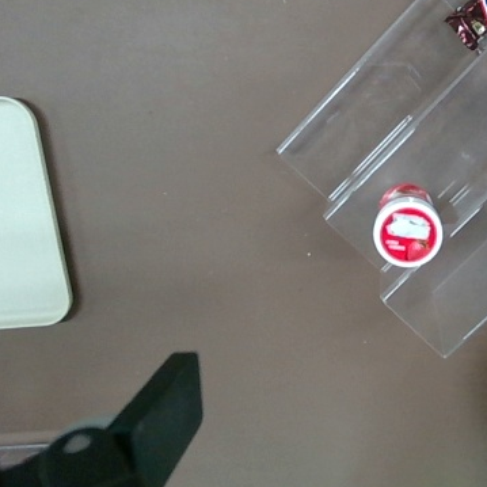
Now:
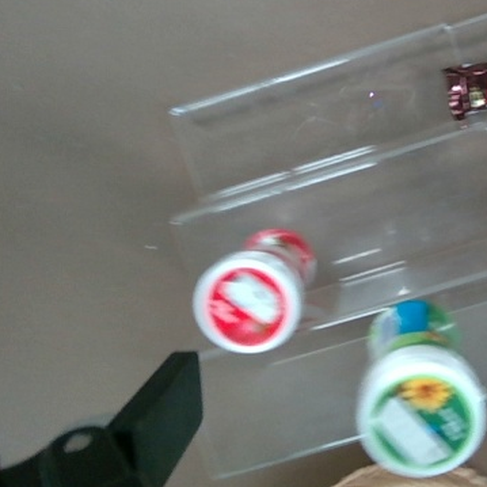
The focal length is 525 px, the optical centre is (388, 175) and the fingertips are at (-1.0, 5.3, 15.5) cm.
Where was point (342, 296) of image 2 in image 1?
[457, 210]
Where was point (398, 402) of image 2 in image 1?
out of view
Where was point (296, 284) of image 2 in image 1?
[429, 206]
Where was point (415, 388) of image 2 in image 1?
out of view
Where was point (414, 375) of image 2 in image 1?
out of view
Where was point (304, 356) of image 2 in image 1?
[456, 253]
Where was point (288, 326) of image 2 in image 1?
[439, 233]
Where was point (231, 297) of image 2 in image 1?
[397, 233]
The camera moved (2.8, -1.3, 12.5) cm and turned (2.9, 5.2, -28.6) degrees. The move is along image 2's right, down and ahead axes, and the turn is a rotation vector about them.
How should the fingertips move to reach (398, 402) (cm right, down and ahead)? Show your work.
In image 1: out of view, so can't triangulate
Estimated depth ≈ 22.6 cm
Right of the camera = (x - centre x) × depth / focal length = (398 - 388) × 22.6 / 525 = 0.4 cm
Down from the camera = (y - centre y) × depth / focal length = (402 - 175) × 22.6 / 525 = 9.8 cm
From the fingertips = (right, down, depth) - fingertips = (0.4, 9.8, 22.6) - (-1.0, 5.3, 15.5) = (1.4, 4.5, 7.1) cm
Between the fingers? no
